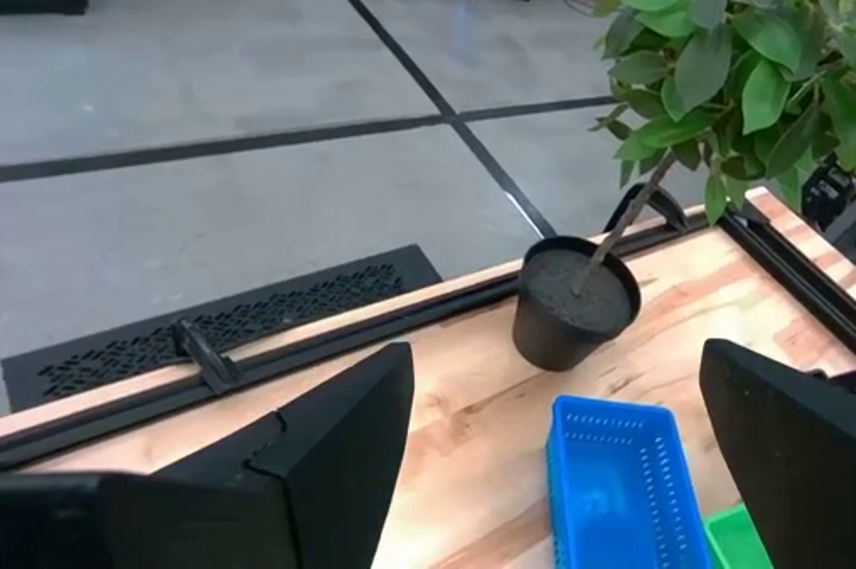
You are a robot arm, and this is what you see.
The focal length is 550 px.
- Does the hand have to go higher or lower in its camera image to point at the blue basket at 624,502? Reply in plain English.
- Per the wrist feed, pointing the jaws at the blue basket at 624,502 needs a move down.
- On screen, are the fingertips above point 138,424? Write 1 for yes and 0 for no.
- 1.
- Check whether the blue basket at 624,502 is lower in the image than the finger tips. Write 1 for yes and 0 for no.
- 1.
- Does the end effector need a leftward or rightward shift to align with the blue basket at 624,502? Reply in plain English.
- Measured against the claw, the blue basket at 624,502 lies right.
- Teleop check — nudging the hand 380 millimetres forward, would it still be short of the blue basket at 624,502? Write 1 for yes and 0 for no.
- 0
